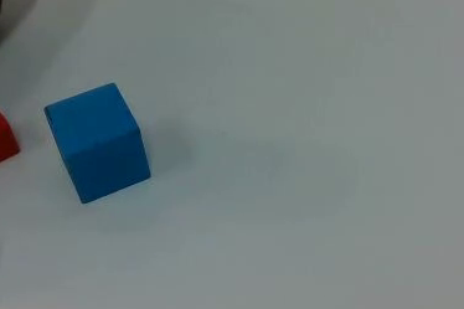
(1) How wide do my fingers need to spread to hold the small blue cube at column 93, row 125 in centimeters?
Solution: 5.1 cm
